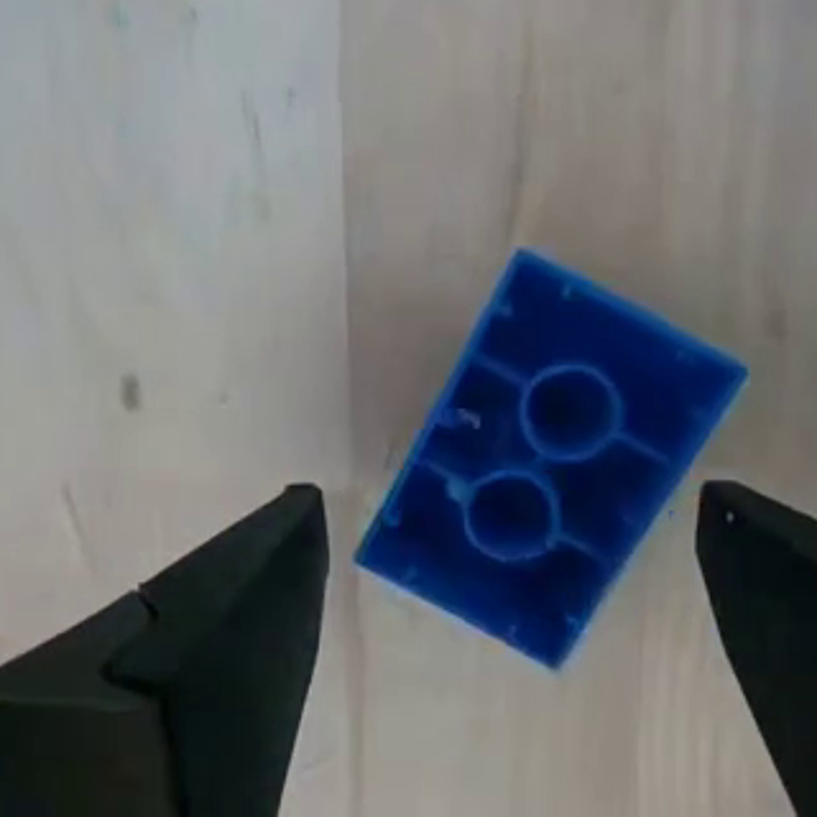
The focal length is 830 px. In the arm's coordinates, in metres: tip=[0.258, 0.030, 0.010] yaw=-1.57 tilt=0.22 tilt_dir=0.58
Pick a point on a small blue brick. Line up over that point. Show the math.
Small blue brick: at (550, 458)
Spot straight below the gripper: (508, 501)
Gap right in the image ~ 0.006 m
Gap up in the image ~ 0.006 m
Image right, in the arm's axes = (cos(yaw), sin(yaw)) = (cos(-1.57), sin(-1.57)) = (0.001, -1.000)
Image up, in the arm's axes = (-sin(yaw), cos(yaw)) = (1.000, 0.001)
Move = gap right * image right + gap up * image up = 0.006 * (0.001, -1.000) + 0.006 * (1.000, 0.001) = (0.006, -0.006) m
Goal = tip + move = (0.258, 0.030) + (0.006, -0.006) = (0.264, 0.024) m
Distance to move = sqrt(0.006**2 + (-0.006)**2) = 0.008 m
Lined up before the move (within 0.02 m)? 0.008 < 0.02, so yes
